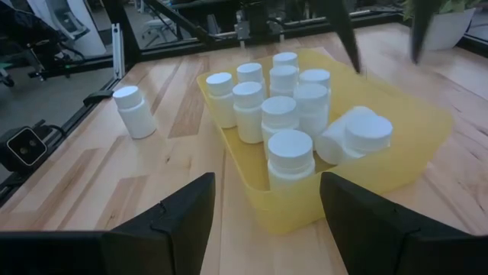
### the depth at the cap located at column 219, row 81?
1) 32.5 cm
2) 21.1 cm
1)

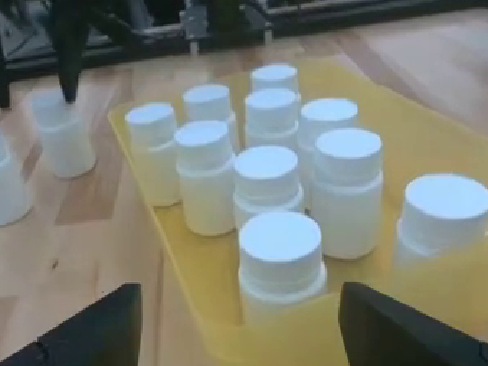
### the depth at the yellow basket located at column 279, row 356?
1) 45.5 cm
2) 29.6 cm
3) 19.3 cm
3)

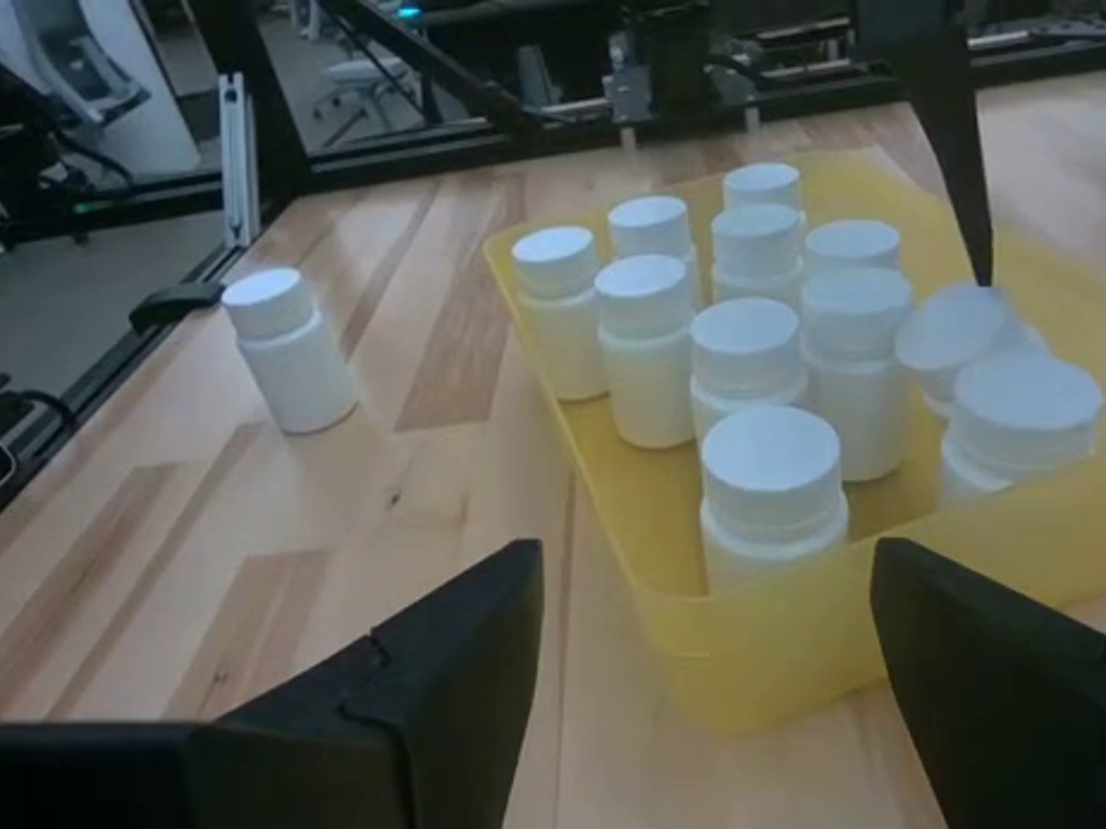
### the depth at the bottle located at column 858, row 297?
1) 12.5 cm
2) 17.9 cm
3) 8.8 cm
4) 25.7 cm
4)

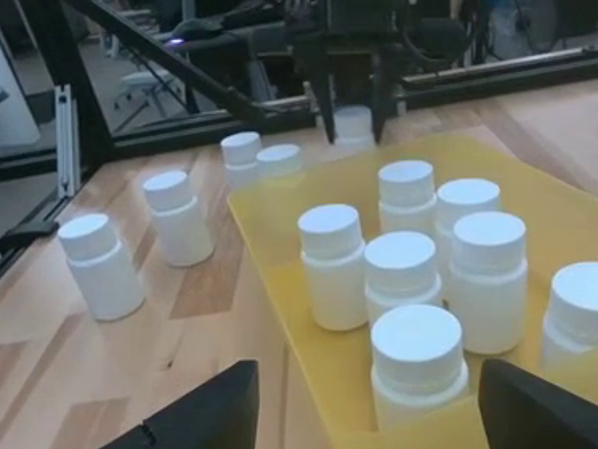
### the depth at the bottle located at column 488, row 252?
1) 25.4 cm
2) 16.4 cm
1)

